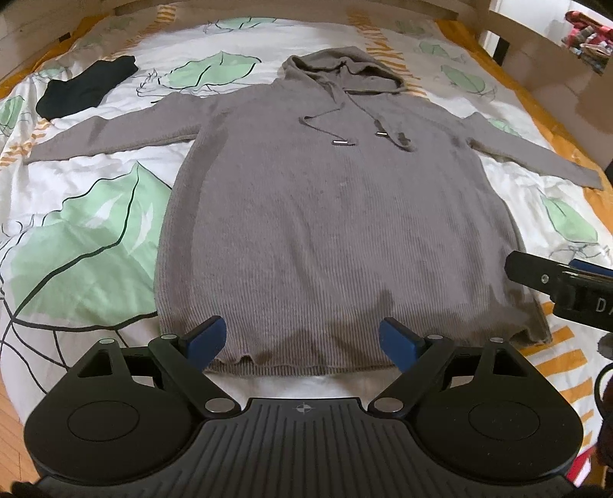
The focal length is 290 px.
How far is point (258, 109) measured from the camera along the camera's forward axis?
39.8 cm

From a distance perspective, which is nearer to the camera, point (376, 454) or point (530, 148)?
point (376, 454)

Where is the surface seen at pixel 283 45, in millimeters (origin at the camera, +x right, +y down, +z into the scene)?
(-52, -584, 629)

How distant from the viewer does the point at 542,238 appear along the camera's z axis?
0.953 ft

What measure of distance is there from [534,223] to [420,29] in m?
1.03

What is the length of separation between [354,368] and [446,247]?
17.1 centimetres

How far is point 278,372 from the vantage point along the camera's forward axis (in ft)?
0.70

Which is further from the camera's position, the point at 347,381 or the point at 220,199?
the point at 220,199

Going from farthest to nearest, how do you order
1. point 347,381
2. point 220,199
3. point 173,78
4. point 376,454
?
point 173,78
point 220,199
point 347,381
point 376,454

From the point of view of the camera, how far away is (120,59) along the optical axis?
1.688ft

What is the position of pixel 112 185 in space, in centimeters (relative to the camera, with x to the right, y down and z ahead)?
(-25.7, -9.5, 31.3)

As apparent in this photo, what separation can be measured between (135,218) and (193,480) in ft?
1.06

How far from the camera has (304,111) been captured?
1.335 feet

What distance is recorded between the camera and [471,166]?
1.197 feet

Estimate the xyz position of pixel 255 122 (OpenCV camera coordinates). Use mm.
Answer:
(-69, -196, 383)

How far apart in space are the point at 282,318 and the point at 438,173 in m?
0.29

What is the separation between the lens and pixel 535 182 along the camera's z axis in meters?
0.36

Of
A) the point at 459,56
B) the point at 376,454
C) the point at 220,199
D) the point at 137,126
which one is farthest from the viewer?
the point at 459,56

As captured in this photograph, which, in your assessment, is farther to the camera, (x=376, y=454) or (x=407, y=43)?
(x=407, y=43)

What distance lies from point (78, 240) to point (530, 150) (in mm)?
771

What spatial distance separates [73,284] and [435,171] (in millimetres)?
441

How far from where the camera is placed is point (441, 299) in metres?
0.26

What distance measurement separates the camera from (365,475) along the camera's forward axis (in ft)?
0.13
